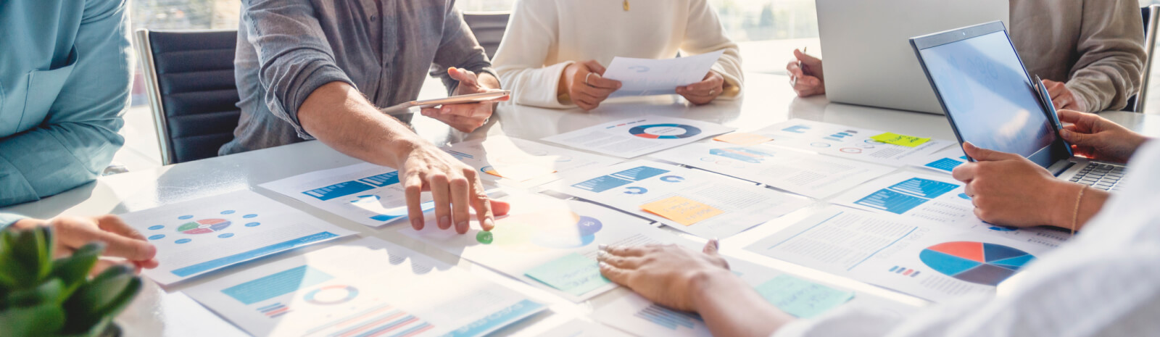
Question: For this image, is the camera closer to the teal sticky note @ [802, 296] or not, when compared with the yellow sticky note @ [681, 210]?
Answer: Yes

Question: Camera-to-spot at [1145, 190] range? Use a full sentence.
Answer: In camera coordinates, the spot at [1145, 190] has a depth of 31.8cm.

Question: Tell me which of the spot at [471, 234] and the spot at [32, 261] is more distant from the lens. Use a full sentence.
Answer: Of the spot at [471, 234] and the spot at [32, 261], the one sitting further away is the spot at [471, 234].

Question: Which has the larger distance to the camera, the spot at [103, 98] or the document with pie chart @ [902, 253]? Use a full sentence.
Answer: Between the spot at [103, 98] and the document with pie chart @ [902, 253], the object deeper in the scene is the spot at [103, 98].

